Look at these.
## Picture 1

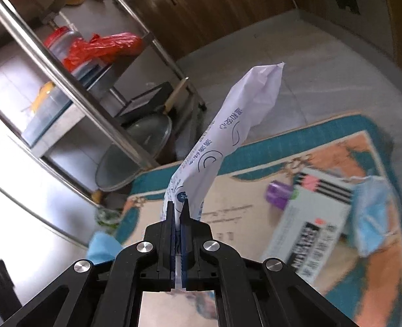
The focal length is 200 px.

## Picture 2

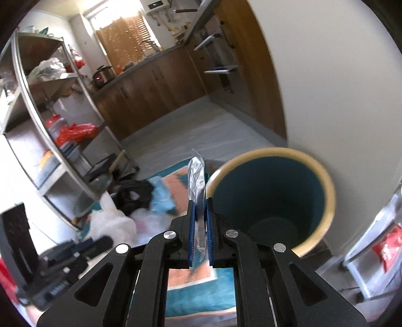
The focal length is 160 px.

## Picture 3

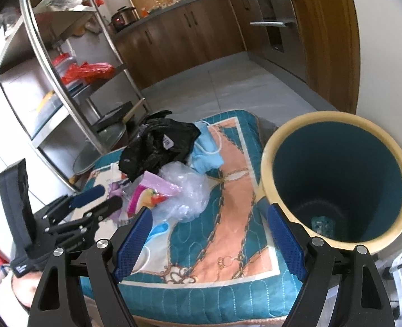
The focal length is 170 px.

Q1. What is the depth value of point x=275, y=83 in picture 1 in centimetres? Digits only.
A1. 11.8

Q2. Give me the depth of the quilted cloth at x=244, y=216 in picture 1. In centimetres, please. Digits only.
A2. 27.9

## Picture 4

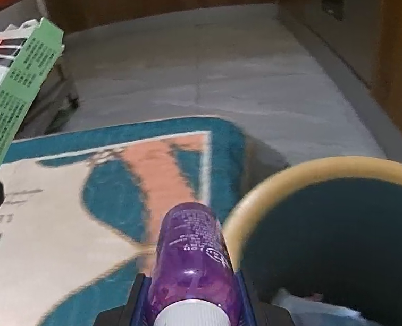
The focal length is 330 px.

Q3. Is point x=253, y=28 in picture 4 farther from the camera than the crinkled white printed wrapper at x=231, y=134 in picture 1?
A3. Yep

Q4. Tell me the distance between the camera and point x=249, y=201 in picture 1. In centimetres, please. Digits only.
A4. 28.9

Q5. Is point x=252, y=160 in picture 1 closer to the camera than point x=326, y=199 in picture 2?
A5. Nope

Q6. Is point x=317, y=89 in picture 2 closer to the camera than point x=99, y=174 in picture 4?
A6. Yep

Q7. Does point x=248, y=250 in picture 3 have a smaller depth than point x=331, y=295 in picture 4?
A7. Yep

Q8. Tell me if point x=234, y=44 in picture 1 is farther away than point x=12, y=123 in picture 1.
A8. Yep

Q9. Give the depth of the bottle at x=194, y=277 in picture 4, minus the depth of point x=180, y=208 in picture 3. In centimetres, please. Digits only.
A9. -12.4

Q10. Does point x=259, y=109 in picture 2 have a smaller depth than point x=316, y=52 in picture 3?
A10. Nope

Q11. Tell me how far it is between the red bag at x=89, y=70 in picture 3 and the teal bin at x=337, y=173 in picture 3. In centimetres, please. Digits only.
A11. 84.9

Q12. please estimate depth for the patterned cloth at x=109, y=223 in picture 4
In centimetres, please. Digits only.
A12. 29.8

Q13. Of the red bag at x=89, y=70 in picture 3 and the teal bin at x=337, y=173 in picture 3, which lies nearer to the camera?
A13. teal bin

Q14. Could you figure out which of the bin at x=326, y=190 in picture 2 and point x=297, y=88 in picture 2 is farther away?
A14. point x=297, y=88 in picture 2

